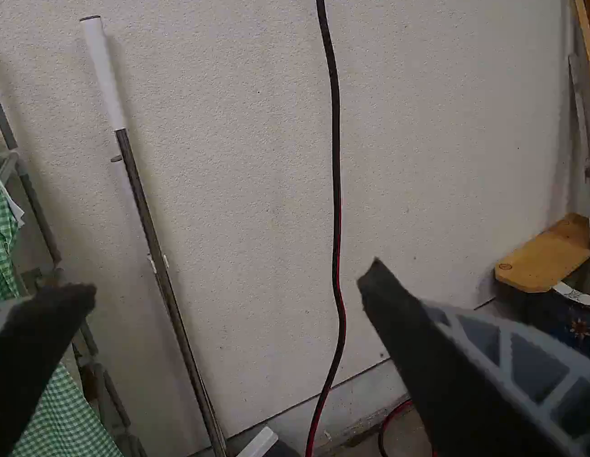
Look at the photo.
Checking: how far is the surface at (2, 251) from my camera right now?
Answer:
Depth: 322 millimeters.
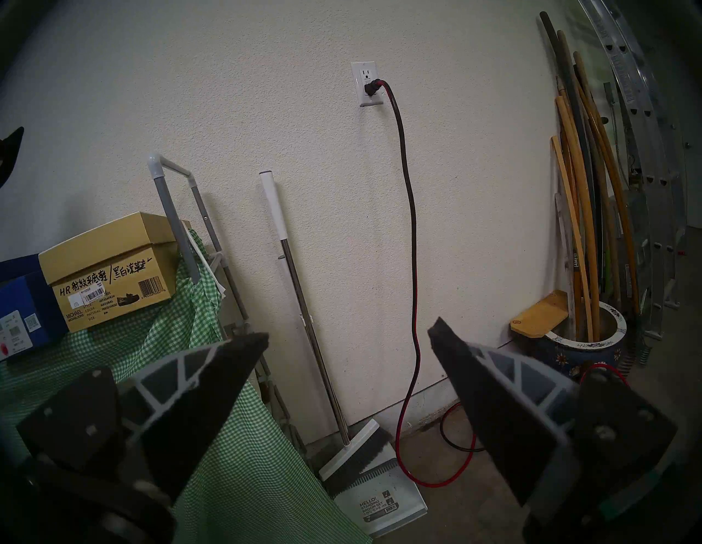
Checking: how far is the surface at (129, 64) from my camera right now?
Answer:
Depth: 457 millimeters.
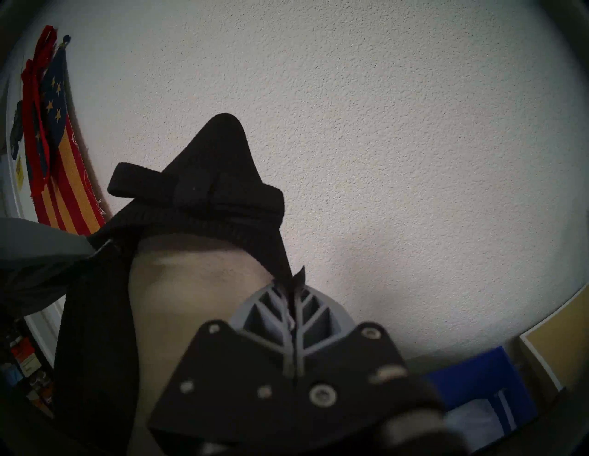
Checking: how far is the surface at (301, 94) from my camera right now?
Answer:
Depth: 248 millimeters.
